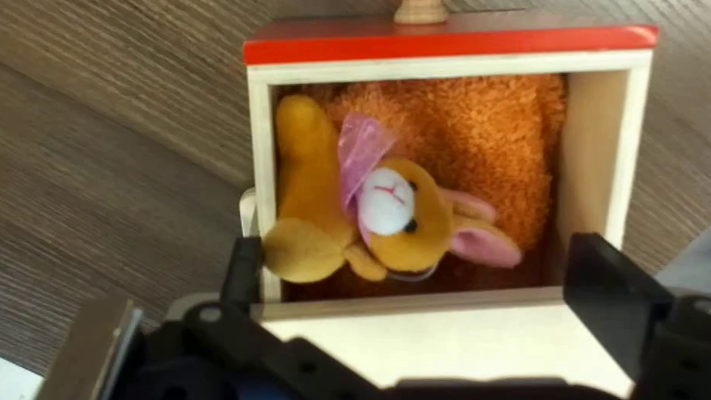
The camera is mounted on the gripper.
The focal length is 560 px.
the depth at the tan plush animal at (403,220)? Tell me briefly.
Estimated at 17.1 cm.
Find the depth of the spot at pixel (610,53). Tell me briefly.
Somewhere near 15.9 cm.
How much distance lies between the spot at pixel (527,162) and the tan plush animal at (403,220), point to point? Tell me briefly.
Estimated: 5.7 cm.
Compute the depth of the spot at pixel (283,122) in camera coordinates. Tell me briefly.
Roughly 17.7 cm from the viewpoint.
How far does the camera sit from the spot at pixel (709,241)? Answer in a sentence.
It's roughly 111.9 cm from the lens.
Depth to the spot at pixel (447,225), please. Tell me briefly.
Maybe 17.5 cm.
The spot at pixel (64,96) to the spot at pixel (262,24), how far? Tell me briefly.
Looks like 9.6 cm.
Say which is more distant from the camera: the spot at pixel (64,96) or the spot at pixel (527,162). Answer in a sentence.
The spot at pixel (64,96) is further away.
